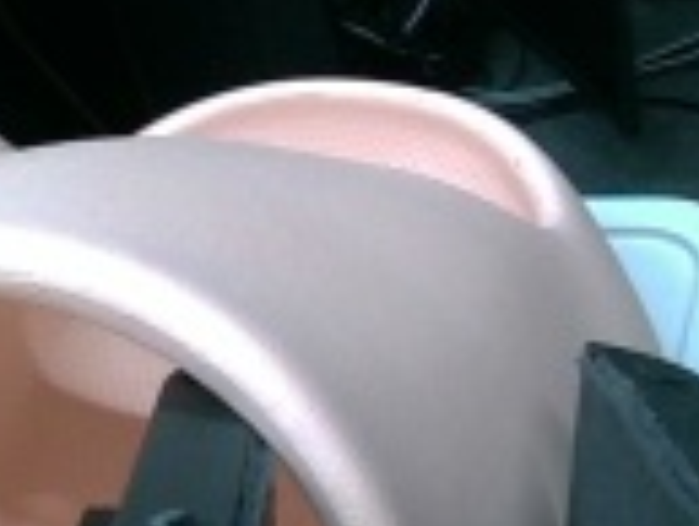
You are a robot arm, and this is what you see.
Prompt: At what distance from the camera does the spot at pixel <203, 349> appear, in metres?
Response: approx. 0.08 m

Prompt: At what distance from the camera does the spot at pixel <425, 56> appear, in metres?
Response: approx. 1.94 m

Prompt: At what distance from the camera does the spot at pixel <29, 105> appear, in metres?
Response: approx. 1.53 m

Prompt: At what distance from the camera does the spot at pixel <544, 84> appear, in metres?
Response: approx. 2.03 m

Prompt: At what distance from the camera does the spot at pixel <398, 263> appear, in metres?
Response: approx. 0.12 m

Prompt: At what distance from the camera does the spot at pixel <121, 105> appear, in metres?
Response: approx. 1.64 m

